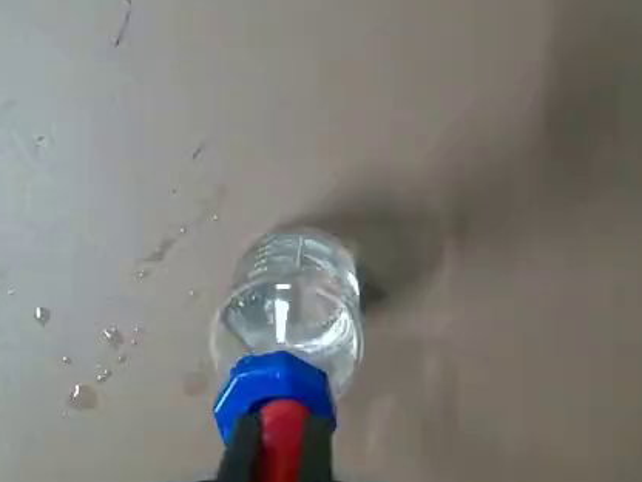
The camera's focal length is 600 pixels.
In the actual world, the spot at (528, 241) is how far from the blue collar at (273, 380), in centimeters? 15.1 cm
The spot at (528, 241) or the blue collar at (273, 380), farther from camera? the spot at (528, 241)
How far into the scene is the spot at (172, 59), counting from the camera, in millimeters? 243 mm
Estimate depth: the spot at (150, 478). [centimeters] 31.1 cm
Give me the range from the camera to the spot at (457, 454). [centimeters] 30.7 cm
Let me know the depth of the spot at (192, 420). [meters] 0.300 m
